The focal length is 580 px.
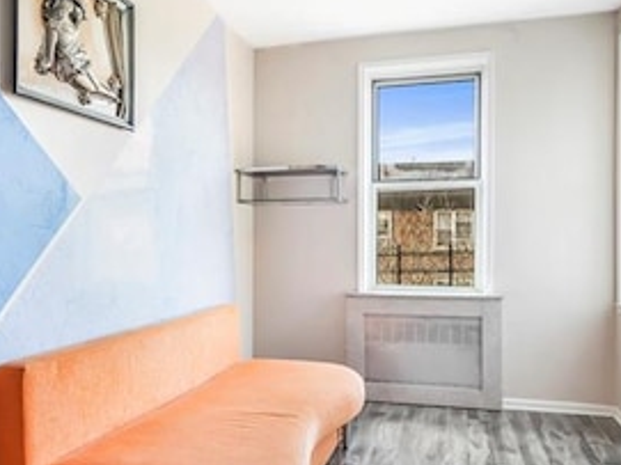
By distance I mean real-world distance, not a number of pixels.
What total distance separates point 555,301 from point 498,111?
1.32 meters

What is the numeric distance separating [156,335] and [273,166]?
6.79 ft

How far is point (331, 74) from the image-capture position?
4.28 metres

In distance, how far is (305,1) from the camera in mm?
3561

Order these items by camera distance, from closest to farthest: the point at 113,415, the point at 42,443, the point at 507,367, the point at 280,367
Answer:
the point at 42,443, the point at 113,415, the point at 280,367, the point at 507,367

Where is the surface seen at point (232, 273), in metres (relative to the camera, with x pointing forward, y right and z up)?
(3.92, -0.55, -0.29)

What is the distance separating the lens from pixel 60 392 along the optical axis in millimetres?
1879

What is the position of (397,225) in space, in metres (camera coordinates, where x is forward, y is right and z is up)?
(4.34, 0.62, 0.04)

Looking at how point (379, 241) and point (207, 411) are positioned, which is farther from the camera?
point (379, 241)

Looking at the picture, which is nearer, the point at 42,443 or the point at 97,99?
the point at 42,443

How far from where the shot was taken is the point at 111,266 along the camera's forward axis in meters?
2.49

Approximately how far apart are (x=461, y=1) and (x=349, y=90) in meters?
0.96

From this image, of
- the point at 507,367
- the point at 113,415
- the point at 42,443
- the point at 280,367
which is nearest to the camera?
the point at 42,443

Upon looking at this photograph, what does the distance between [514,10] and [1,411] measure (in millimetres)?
3649

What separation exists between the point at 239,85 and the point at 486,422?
2.80 metres

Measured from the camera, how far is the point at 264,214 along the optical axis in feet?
14.3

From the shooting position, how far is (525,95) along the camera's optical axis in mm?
3983

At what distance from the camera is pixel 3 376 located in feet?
5.75

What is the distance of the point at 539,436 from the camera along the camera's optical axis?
343 centimetres

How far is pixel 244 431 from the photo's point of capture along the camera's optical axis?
7.03 ft

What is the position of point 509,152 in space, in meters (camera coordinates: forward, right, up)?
(4.01, 1.32, 0.53)

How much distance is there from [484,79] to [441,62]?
0.31 metres

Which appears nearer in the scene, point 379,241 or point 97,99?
point 97,99
